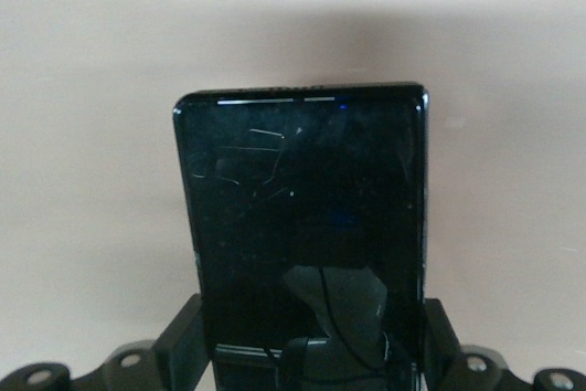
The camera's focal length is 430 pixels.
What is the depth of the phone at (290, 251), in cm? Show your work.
True size ≈ 7.0 cm
Edge pixels: (195, 251), (424, 251)
Apparent size = 424 - 195 = 229 px
Depth = focal length · true size / apparent size = 430 · 7.0 / 229 = 13.1 cm
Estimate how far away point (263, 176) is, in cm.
12.2
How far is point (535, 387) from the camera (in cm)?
10.4
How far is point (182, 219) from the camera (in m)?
0.24
